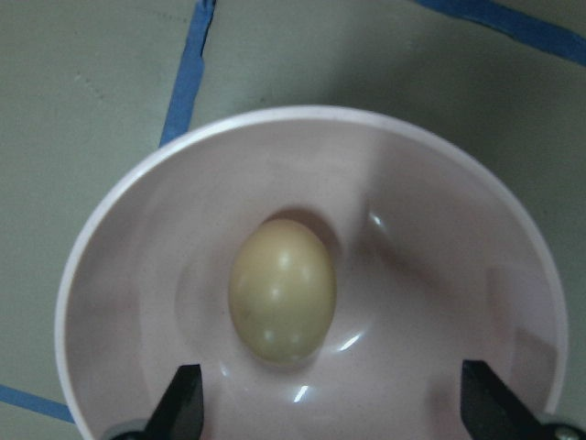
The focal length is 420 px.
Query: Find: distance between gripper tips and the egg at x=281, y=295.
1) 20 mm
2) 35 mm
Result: 2
